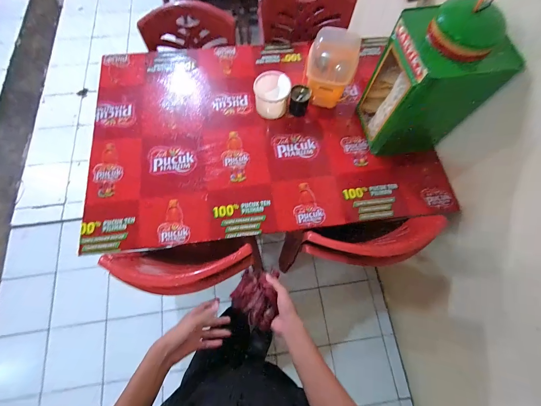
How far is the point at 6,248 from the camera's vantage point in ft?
4.883

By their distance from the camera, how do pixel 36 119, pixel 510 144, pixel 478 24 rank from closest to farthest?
pixel 478 24 → pixel 510 144 → pixel 36 119

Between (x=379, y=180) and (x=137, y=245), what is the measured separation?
2.734 feet

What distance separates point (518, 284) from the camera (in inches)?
27.32

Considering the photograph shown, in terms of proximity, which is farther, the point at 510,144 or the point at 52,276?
the point at 52,276

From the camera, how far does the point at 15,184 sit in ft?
5.789

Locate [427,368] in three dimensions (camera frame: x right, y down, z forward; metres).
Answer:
(0.723, 0.762, 1.157)

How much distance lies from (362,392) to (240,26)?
113.96 inches

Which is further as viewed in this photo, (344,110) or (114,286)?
(114,286)

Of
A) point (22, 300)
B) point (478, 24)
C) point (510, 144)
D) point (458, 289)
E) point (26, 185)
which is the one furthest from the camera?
point (26, 185)

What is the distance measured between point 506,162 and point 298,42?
0.964 m

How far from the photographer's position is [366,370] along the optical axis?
1.385 metres

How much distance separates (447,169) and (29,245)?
7.312 ft

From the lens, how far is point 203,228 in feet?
2.636

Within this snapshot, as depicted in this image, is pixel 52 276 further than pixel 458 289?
Yes

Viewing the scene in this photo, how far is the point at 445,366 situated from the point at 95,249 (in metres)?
1.406

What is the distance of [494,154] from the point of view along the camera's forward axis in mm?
739

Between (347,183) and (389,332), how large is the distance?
1.018 metres

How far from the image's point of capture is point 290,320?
0.559m

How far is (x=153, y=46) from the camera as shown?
1094mm

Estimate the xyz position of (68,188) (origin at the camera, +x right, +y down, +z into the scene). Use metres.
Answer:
(-1.368, -0.096, 1.697)

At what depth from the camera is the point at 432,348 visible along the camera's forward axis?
1111 mm

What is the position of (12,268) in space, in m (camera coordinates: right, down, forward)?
(-1.508, 0.383, 1.466)
